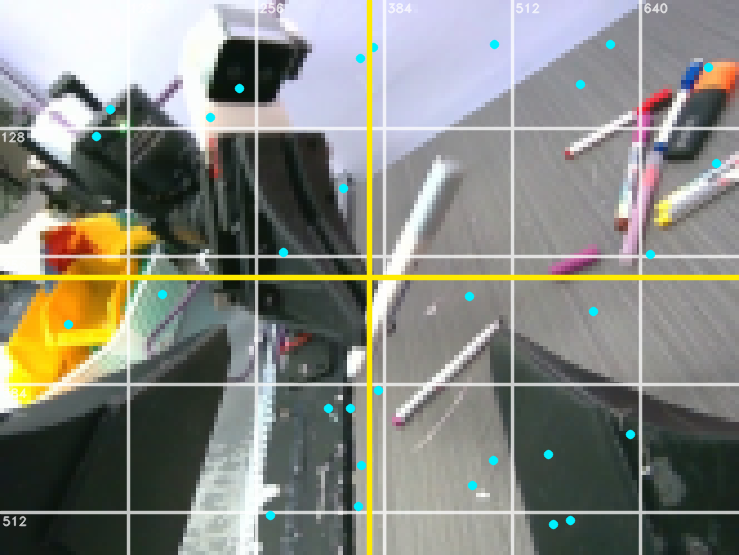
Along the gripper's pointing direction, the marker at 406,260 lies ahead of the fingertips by 43 mm.
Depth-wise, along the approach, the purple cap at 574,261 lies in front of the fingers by 175 mm.
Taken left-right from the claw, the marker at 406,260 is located 20 mm to the right.
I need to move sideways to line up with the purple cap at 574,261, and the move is 180 mm to the right.
